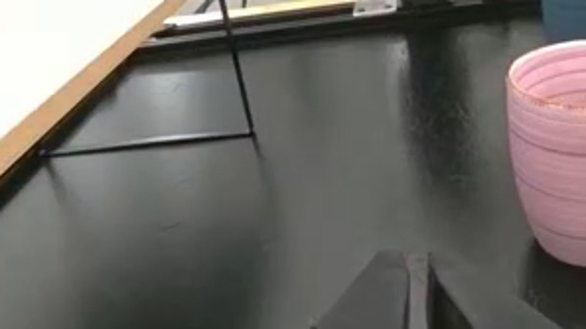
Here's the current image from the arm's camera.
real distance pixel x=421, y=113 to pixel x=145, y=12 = 0.243 m.
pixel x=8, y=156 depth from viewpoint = 0.263 m.
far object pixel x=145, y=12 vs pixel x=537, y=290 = Pixel x=145, y=12.
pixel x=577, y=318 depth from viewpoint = 0.301 m.
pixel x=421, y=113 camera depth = 0.531 m.
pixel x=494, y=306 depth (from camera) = 0.079 m.
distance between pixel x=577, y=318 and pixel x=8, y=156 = 0.266 m.
